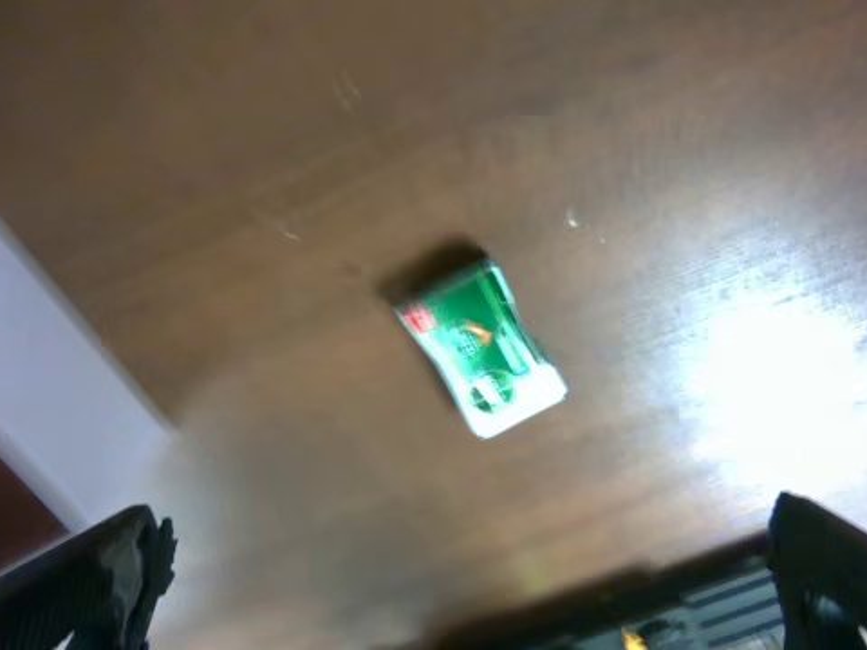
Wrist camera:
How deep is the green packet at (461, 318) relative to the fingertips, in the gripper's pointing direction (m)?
0.206
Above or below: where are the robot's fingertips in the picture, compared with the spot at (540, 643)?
above
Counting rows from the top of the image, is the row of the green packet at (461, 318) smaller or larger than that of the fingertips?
smaller
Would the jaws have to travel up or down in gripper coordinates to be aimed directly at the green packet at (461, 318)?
down
